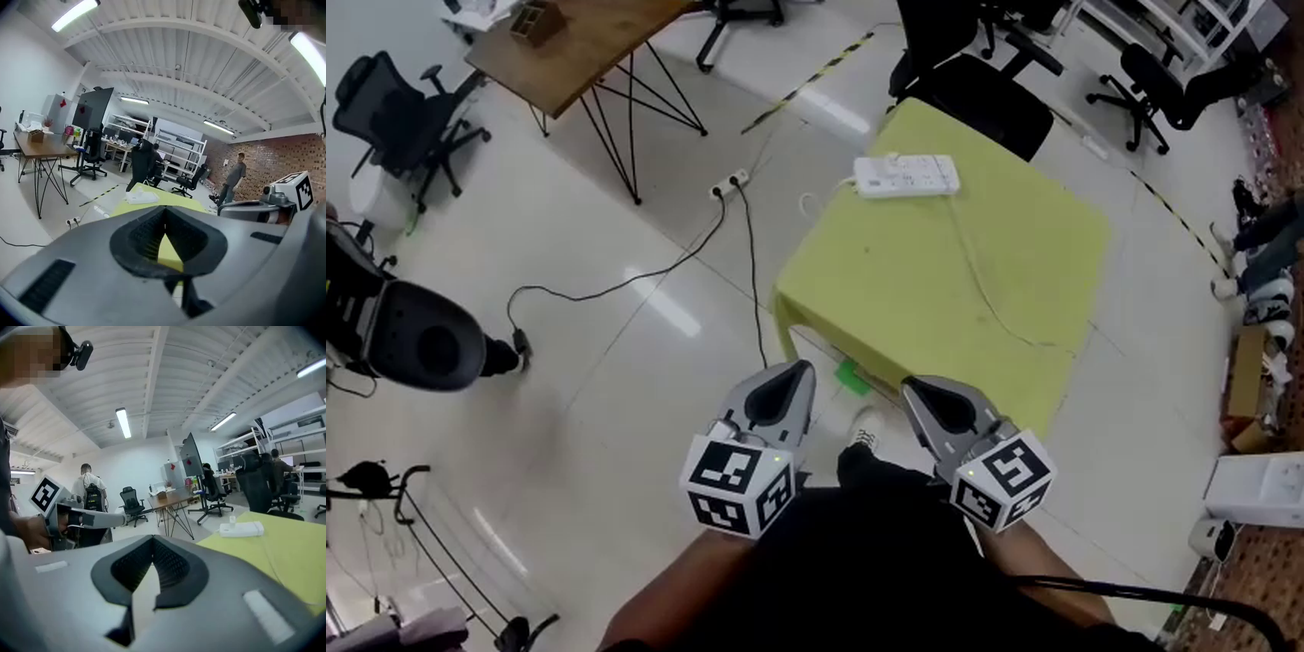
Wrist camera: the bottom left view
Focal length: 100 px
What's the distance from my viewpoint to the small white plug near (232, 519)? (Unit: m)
I'd estimate 0.40 m.
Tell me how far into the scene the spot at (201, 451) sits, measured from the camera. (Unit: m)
Maybe 3.64 m.
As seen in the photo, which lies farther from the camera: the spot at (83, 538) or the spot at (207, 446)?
That would be the spot at (207, 446).
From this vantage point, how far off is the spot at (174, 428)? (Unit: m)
Its depth is about 3.28 m.
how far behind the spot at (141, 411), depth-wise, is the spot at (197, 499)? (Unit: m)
Just about 1.38 m.
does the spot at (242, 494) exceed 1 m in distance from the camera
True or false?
true
